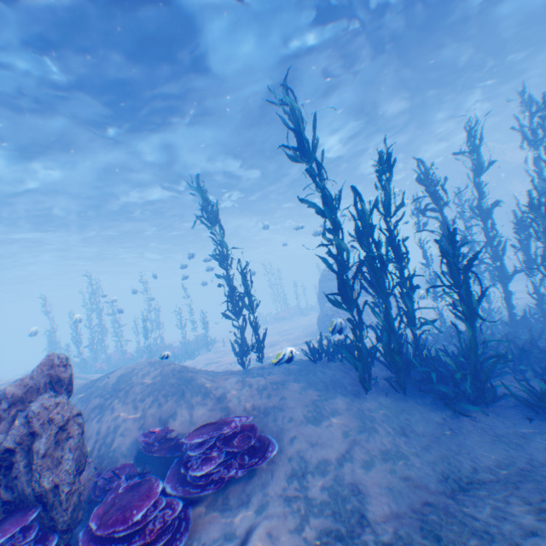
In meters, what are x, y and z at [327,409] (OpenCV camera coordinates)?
(1.17, 2.94, 5.89)

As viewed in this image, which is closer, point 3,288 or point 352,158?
point 352,158

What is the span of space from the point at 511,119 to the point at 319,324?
21969 mm

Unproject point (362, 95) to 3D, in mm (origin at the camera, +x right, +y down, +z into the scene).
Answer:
(4799, -9575, 14695)

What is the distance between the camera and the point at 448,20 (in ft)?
36.8

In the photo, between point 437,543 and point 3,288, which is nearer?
point 437,543

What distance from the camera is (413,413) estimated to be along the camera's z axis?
18.1 feet

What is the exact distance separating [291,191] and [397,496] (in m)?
25.5

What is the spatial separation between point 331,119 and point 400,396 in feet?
51.4

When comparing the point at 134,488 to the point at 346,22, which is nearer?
the point at 134,488

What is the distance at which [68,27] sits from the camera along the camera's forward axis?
8555mm

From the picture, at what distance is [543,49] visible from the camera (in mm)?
14086

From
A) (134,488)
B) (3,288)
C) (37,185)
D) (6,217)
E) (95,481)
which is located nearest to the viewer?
(134,488)

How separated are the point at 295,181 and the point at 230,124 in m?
10.6

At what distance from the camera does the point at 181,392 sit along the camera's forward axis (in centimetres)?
685

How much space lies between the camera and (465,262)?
5.46 metres

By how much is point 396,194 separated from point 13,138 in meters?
22.0

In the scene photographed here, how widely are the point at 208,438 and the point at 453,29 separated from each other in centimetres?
1740

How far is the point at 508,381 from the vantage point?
6465 millimetres

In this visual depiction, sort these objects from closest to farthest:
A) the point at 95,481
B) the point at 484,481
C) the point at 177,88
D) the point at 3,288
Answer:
the point at 484,481
the point at 95,481
the point at 177,88
the point at 3,288

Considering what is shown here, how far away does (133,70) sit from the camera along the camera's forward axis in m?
10.5

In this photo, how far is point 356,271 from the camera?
22.1 ft

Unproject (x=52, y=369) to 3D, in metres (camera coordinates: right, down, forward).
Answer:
(-4.02, 1.77, 4.98)
